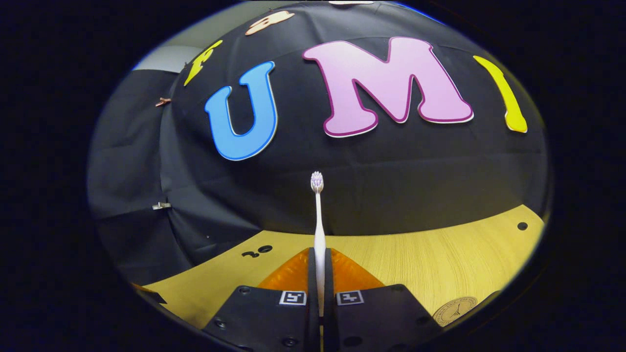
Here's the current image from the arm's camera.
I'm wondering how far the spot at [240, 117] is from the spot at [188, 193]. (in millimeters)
500 millimeters

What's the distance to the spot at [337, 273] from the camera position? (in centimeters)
9.5 centimeters

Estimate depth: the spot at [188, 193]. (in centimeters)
57.0 centimeters

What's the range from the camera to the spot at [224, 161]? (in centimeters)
49.3 centimeters

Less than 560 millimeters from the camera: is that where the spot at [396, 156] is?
yes

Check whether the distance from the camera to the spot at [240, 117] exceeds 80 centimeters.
no

